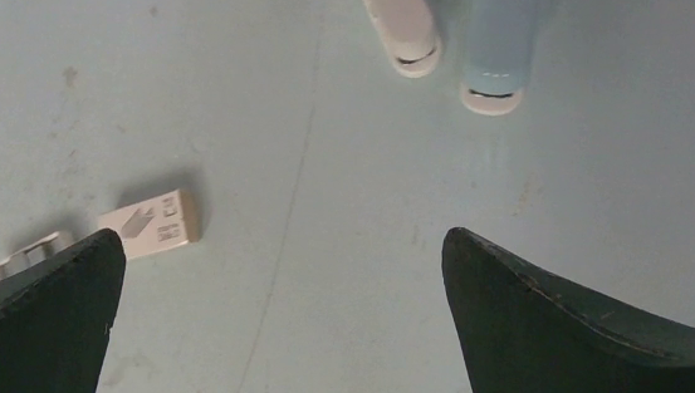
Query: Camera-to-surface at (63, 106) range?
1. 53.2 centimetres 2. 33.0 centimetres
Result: 2.
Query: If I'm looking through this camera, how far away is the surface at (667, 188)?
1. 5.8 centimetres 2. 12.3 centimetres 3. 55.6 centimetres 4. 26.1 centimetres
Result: 4.
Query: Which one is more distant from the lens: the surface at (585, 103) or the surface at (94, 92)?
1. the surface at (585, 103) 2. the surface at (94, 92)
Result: 2.
